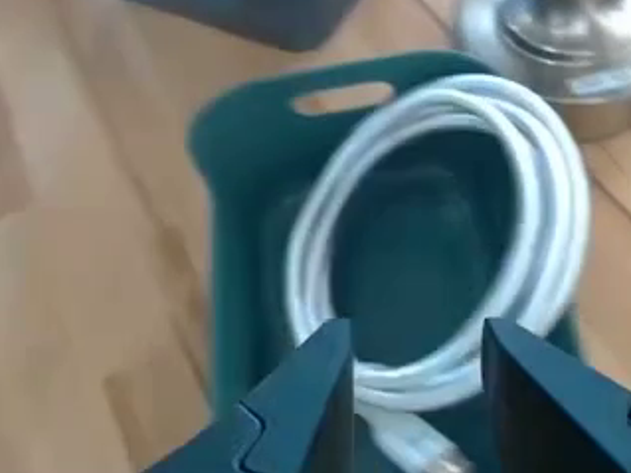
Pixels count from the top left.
> How far does the spot at x=137, y=287 lie from the point of view of this shot, in mm? Use a full sentence.
The camera is separated from the spot at x=137, y=287 by 356mm.
> Estimate, in the real 3D scene, the distance from the spot at x=448, y=365 to the spot at x=137, y=287. Give it in mm. Use a full sentence.
The distance from the spot at x=448, y=365 to the spot at x=137, y=287 is 194mm.
> Is the camera closer to the spot at x=533, y=238 than to the spot at x=285, y=163?
yes
> The spot at x=574, y=351 and the spot at x=285, y=163: distance, in mm? Use a full sentence.
The distance from the spot at x=574, y=351 to the spot at x=285, y=163 is 175mm.
> ok so the spot at x=123, y=74 and the spot at x=614, y=343, which one is further away from the camera in this shot
Use a full sentence.
In terms of distance to the camera, between the spot at x=123, y=74 and the spot at x=614, y=343 the larger belongs to the spot at x=123, y=74.
> What depth would a depth sensor at the camera report for the spot at x=574, y=351, in mm? Use a full sentence.
Along the camera's viewing axis, the spot at x=574, y=351 is 214mm out.
> Say how far the spot at x=614, y=343 is from the spot at x=533, y=238. Give it in mm. Use a full sentence.
Measured in 3D, the distance from the spot at x=614, y=343 to the spot at x=533, y=238 is 106mm.
> How far away from the viewer does the spot at x=448, y=365 sit, in mm? Use a full sentence.
The spot at x=448, y=365 lies at roughly 225mm from the camera.
